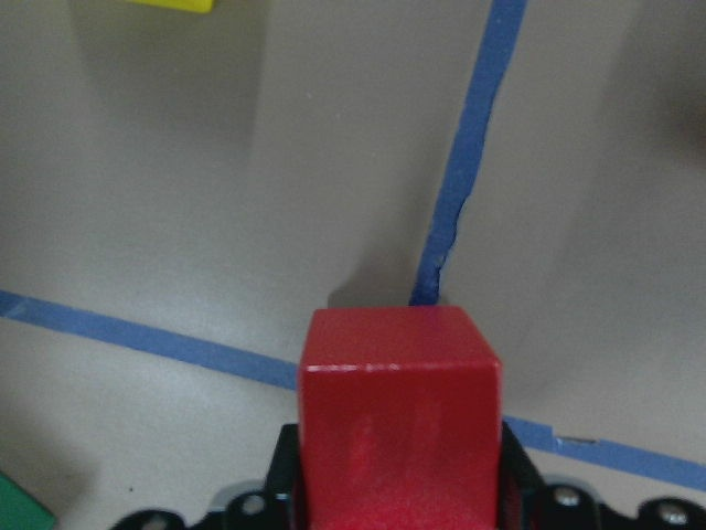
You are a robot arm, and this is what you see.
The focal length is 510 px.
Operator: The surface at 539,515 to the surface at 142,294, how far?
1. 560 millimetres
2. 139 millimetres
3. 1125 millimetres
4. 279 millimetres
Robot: 2. 139 millimetres
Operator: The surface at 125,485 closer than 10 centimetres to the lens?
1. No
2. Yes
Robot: 1. No
